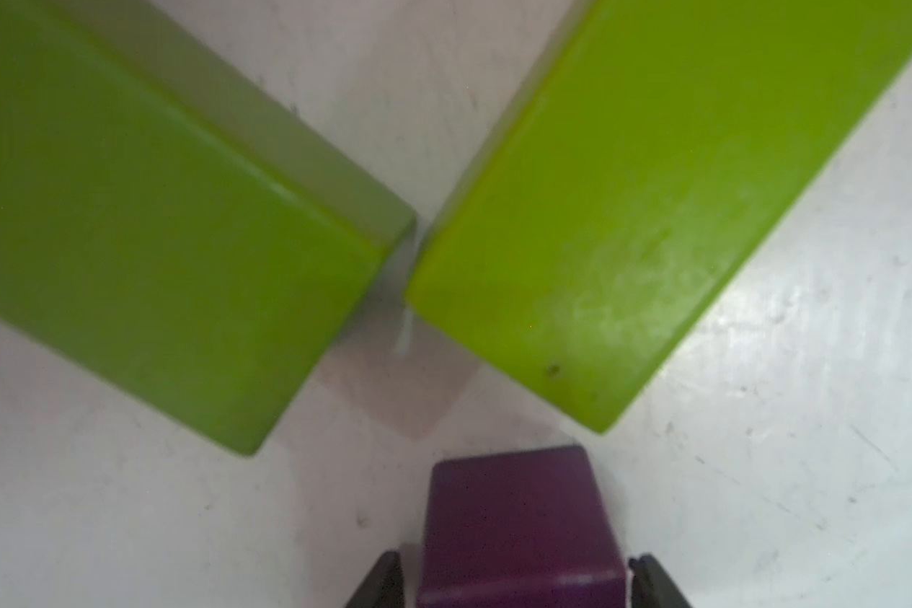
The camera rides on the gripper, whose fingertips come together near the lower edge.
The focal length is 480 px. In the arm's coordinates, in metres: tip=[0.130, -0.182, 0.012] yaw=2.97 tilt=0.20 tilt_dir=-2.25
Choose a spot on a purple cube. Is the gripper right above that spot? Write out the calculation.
Purple cube: pixel (520, 601)
Where the gripper would land: (510, 581)
Error right in the image ~ 0.000 m
Error up in the image ~ 0.019 m, after correcting for the viewing angle (in raw pixels, the point is below the landing spot)
Image right, in the arm's axes = (cos(yaw), sin(yaw)) = (cos(2.97), sin(2.97)) = (-0.985, 0.171)
Image up, in the arm's axes = (-sin(yaw), cos(yaw)) = (-0.171, -0.985)
Move = error right * image right + error up * image up = 0.000 * (-0.985, 0.171) + 0.019 * (-0.171, -0.985) = (-0.003, -0.019) m
Goal = tip + move = (0.130, -0.182) + (-0.003, -0.019) = (0.127, -0.201) m
Length of the move = sqrt((-0.003)**2 + (-0.019)**2) = 0.019 m
Lined up (within 0.02 m)? 0.019 < 0.02, so yes
